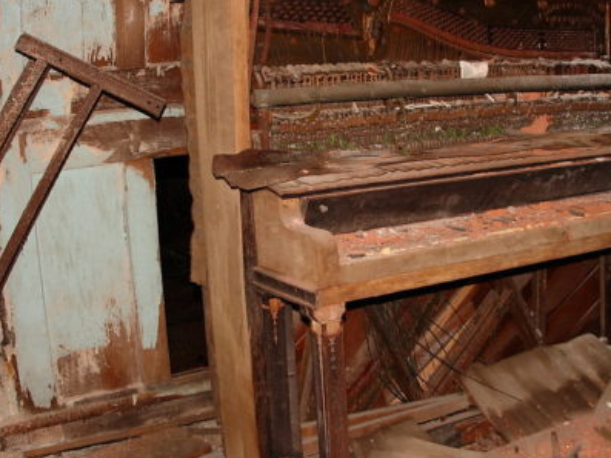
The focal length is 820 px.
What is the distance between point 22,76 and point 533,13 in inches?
86.9

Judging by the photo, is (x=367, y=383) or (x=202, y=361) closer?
(x=367, y=383)

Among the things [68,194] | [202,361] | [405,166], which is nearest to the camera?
[405,166]

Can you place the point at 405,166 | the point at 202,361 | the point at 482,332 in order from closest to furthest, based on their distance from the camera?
1. the point at 405,166
2. the point at 482,332
3. the point at 202,361

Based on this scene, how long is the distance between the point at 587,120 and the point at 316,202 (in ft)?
5.82

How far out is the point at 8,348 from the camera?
11.2 feet

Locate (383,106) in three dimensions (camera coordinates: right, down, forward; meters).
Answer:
(0.30, -0.47, 3.21)

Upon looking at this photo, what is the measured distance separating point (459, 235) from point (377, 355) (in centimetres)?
115

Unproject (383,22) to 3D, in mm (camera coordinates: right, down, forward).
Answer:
(307, -810, 3252)

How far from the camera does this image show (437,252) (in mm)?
2759

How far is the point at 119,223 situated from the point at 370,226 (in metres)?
1.19

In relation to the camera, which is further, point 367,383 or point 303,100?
point 367,383

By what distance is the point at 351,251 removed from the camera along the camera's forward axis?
8.86ft

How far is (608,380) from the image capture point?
4.11 m

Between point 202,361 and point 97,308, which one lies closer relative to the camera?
point 97,308

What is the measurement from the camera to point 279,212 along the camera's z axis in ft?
9.03

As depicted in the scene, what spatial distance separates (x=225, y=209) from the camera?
308cm

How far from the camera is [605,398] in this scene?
3974mm

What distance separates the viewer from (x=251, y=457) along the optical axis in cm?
324

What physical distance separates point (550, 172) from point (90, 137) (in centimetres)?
187

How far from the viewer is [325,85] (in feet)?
9.97

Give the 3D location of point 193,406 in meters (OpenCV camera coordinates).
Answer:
(-0.52, 0.82, 3.75)

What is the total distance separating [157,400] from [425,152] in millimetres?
1650
